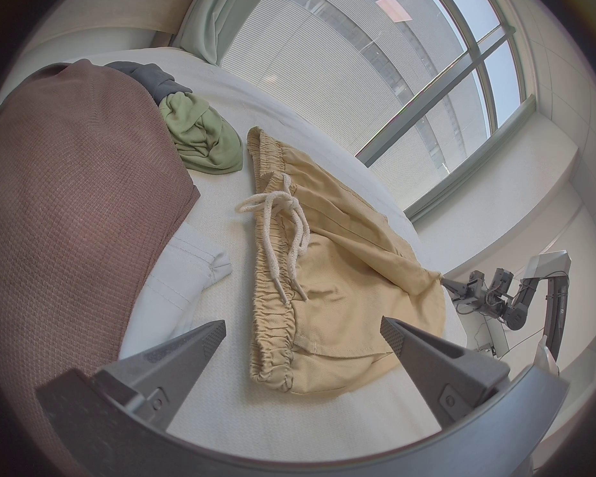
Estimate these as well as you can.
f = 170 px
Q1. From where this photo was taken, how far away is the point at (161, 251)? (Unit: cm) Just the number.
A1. 8.2

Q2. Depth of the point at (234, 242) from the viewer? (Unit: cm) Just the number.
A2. 13.5

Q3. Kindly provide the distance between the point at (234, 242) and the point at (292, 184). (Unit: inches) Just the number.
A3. 3.1

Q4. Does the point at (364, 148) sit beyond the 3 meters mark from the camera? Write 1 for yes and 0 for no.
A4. 0

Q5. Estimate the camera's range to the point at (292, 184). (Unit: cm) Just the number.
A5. 15.9

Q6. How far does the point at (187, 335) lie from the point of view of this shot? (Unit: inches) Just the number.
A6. 2.4

